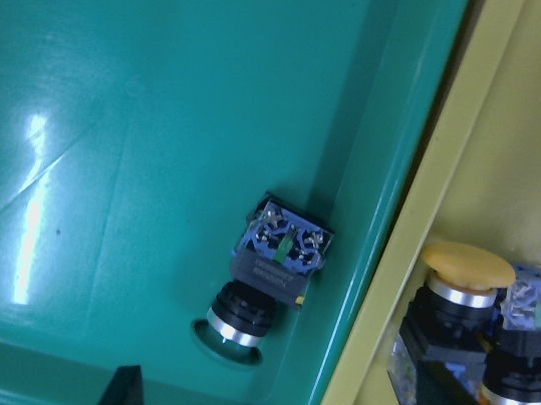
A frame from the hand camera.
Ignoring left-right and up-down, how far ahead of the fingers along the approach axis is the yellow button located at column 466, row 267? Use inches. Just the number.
1.6
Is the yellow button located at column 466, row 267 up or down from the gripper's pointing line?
up
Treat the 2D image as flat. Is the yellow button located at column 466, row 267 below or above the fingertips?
above
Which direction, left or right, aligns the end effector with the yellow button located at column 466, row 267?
right
